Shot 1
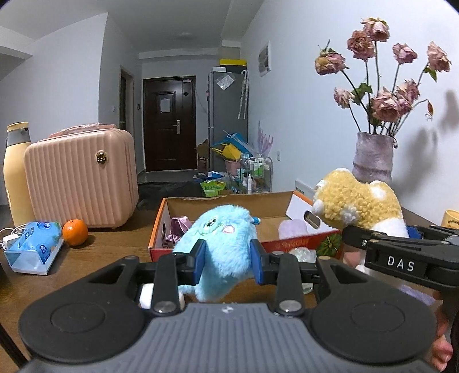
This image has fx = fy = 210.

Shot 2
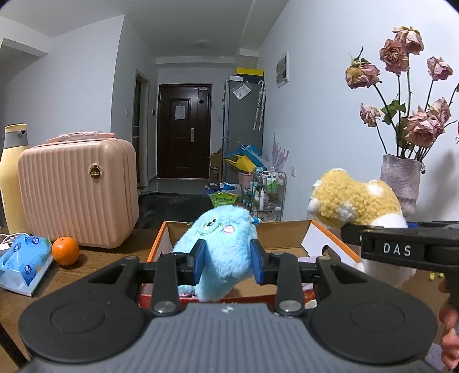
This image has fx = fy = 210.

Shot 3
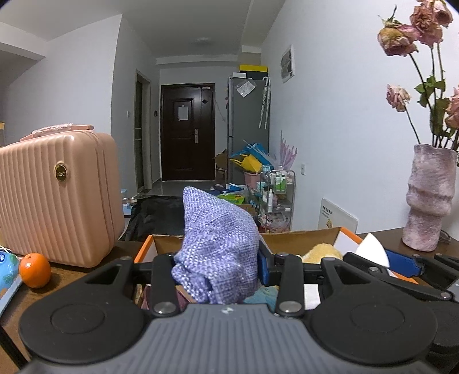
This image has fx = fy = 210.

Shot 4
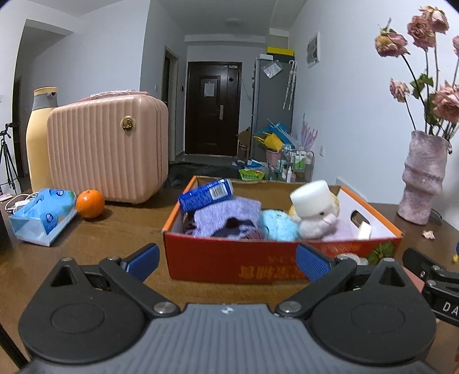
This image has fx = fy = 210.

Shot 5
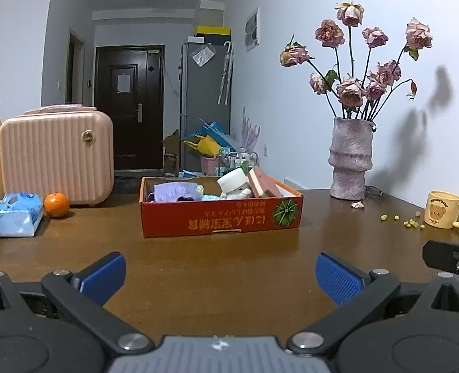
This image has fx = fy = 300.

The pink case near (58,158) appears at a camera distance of 0.65 m.
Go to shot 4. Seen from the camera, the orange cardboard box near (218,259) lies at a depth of 0.24 m.
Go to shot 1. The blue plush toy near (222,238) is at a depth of 0.16 m.
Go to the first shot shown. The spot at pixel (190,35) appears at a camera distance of 3.14 m.
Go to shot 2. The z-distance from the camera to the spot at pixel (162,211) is 1.23 m.
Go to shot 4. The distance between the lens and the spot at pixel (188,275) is 0.25 m.
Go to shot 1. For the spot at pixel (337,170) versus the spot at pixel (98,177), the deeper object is the spot at pixel (98,177).
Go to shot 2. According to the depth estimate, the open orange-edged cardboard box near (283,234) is 0.46 m from the camera.
